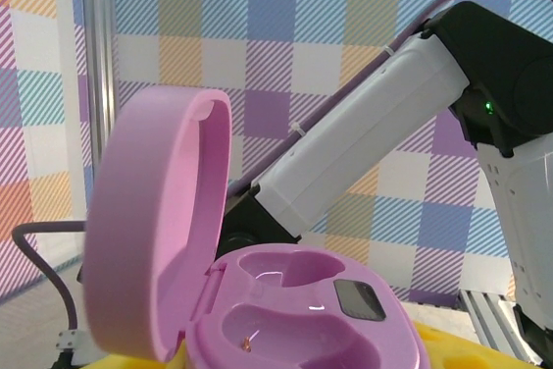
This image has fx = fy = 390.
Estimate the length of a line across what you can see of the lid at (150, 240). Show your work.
Real span ≈ 4.0 cm
Opposite edges: (132, 356), (176, 87)
Span in pixels = sqrt((176 - 132)^2 + (356 - 87)^2) = 273 px
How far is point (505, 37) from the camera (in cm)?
26.0
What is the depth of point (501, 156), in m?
0.315
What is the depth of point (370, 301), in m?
0.073
